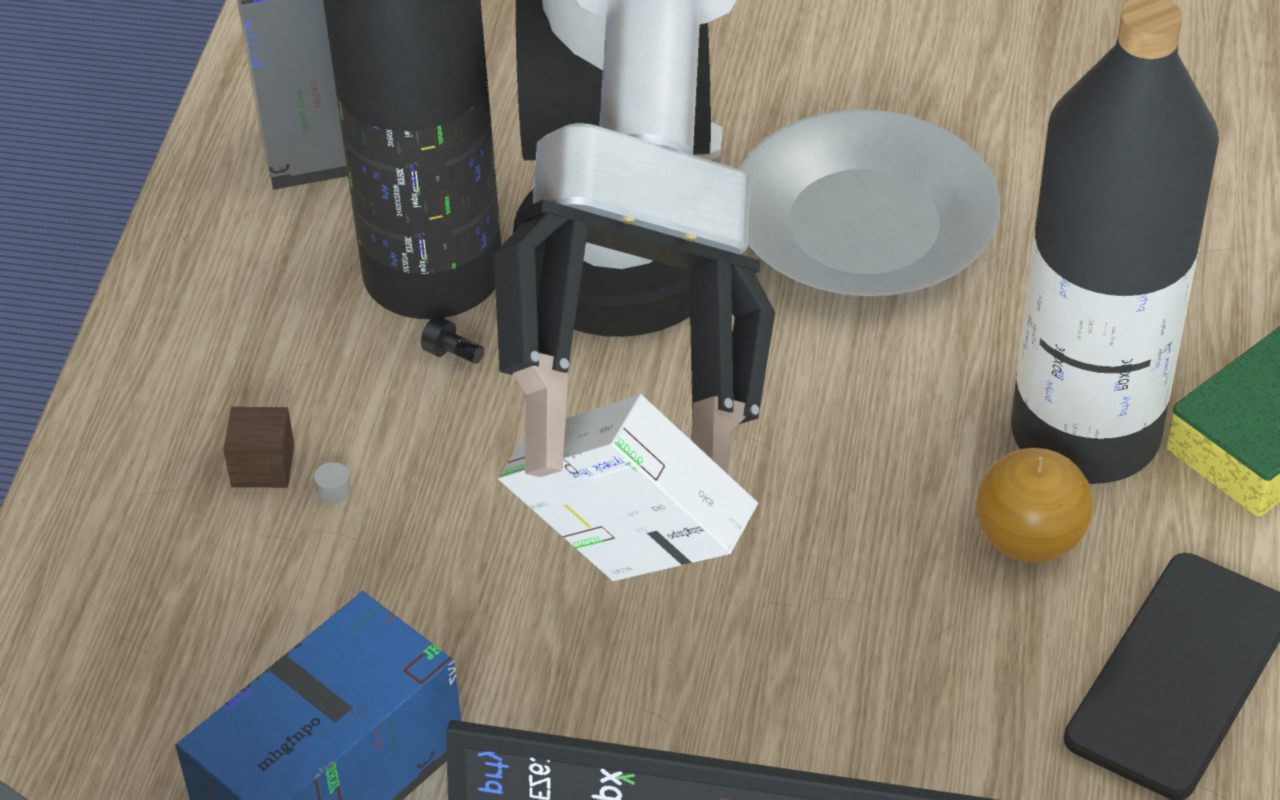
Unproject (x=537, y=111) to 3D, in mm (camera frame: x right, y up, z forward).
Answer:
(-58, 162, 1487)

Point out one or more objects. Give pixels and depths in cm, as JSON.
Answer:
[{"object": "box", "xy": [634, 492], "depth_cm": 112.6}, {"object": "bottle", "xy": [1115, 251], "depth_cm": 138.1}]

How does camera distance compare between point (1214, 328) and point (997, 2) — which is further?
point (997, 2)

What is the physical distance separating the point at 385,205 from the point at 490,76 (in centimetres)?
24.2

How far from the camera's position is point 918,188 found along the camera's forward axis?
5.512 ft

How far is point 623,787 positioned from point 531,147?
1.512 feet

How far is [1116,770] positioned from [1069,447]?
0.669ft

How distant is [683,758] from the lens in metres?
1.166

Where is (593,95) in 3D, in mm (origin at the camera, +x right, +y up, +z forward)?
(-26, 170, 1482)

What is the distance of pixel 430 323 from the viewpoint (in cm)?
158.5

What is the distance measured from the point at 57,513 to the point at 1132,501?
616 millimetres

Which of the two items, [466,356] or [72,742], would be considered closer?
[72,742]

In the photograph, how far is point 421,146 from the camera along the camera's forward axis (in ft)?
4.961

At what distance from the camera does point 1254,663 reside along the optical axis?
1424 mm

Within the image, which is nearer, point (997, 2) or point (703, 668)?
point (703, 668)

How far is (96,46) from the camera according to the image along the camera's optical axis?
283.5 centimetres

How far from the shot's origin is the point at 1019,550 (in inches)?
57.27

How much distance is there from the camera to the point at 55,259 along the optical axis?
2621mm
